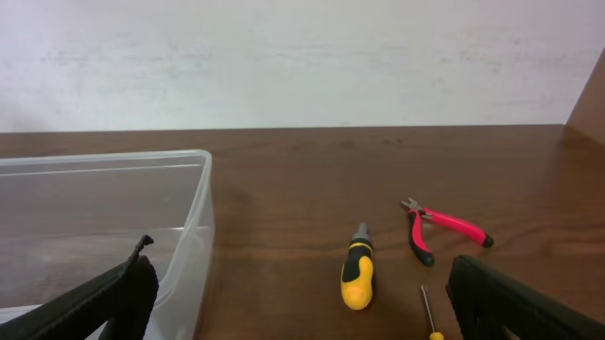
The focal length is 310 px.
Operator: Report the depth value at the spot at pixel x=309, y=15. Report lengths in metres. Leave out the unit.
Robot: 0.506
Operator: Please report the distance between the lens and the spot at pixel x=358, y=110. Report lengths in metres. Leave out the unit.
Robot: 0.596
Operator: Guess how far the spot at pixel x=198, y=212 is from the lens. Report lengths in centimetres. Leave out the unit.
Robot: 24.5
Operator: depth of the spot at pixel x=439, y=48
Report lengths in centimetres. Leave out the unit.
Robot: 53.7
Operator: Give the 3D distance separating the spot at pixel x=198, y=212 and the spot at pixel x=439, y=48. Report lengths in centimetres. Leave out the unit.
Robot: 50.3
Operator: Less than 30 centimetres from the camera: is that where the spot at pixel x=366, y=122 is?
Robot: No.
